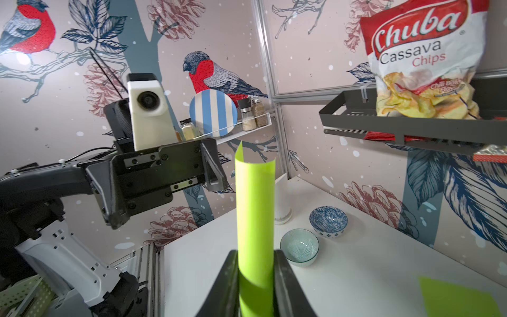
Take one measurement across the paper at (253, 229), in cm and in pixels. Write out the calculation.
True size ≈ 1.6 cm
Opposite edges: (237, 229), (273, 229)
Size in the image = 273 - 237 = 36 px
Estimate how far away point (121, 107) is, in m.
0.257
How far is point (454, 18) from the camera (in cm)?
28.1
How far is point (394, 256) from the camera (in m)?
0.492
